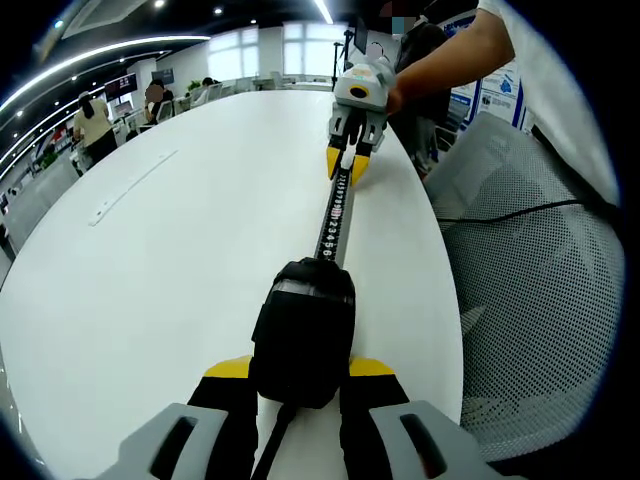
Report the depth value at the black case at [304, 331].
About 0.085 m.
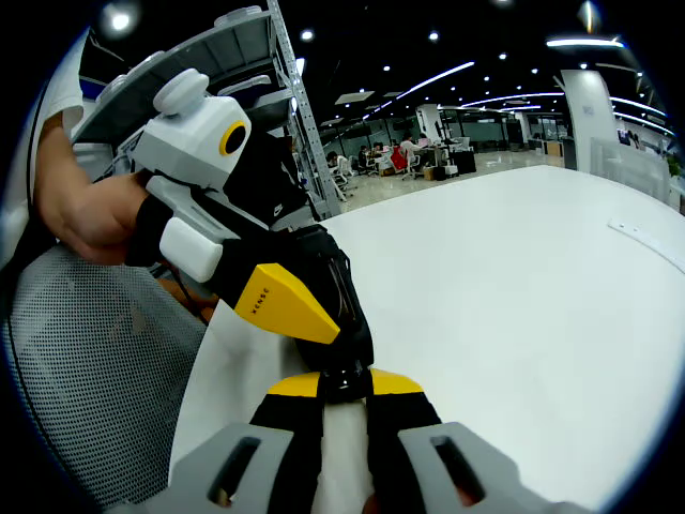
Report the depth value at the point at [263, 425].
About 0.059 m.
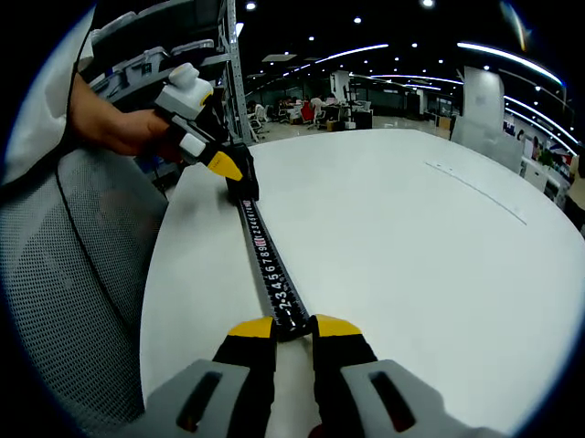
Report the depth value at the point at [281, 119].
About 5.546 m.
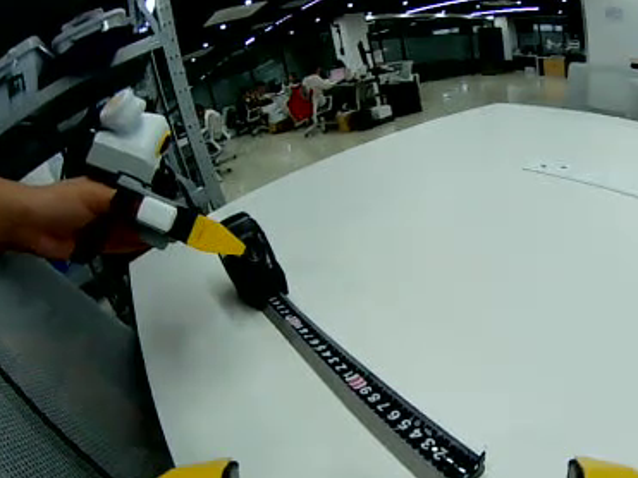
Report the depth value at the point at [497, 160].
About 0.565 m.
